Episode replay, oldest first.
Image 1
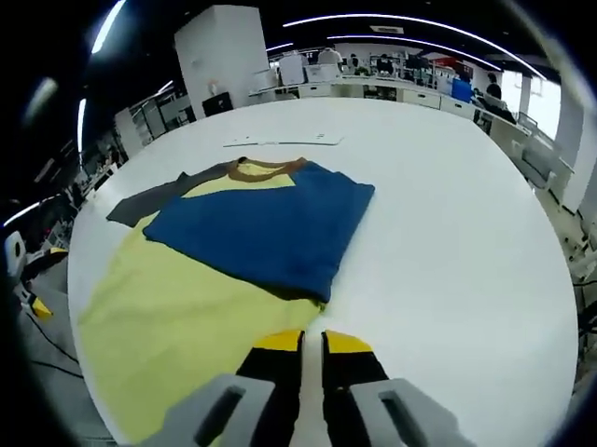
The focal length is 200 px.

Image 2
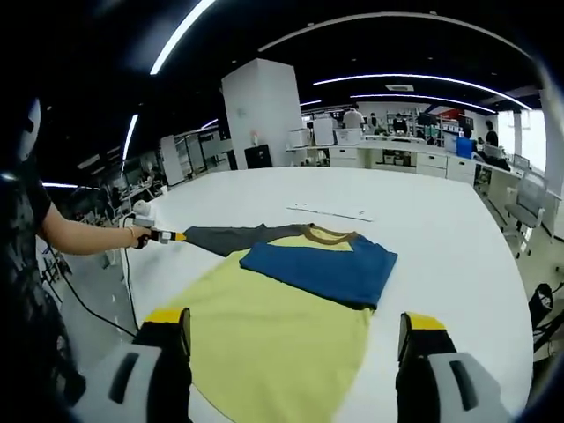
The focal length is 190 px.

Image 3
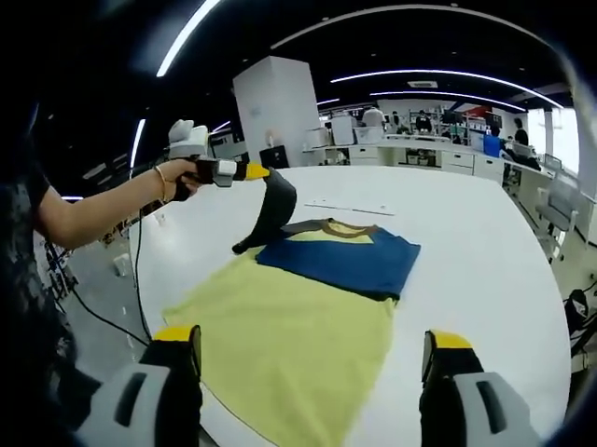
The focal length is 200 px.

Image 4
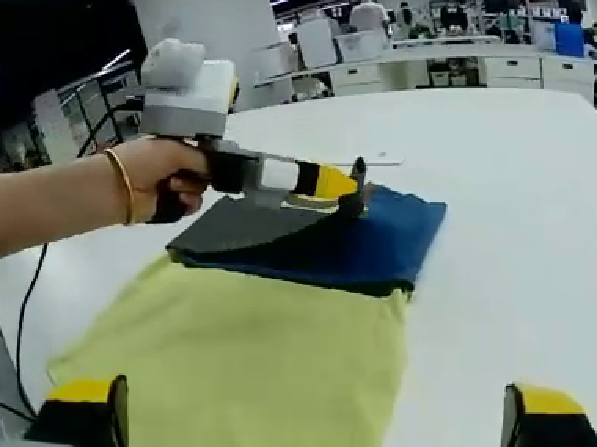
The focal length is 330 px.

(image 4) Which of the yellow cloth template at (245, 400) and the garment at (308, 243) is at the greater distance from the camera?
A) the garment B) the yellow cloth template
A) the garment
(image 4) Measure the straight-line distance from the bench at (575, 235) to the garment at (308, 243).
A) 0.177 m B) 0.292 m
B) 0.292 m
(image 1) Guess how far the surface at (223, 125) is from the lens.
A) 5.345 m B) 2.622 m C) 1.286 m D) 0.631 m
D) 0.631 m
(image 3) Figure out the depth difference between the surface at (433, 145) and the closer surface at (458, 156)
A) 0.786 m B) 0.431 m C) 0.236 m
B) 0.431 m
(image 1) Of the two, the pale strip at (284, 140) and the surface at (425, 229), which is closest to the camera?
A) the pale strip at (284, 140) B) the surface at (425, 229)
B) the surface at (425, 229)
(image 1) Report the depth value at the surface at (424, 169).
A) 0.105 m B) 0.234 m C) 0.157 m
B) 0.234 m
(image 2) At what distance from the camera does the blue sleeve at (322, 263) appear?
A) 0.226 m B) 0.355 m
B) 0.355 m
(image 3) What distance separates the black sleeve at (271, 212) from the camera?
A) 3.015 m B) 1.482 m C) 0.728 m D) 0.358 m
D) 0.358 m
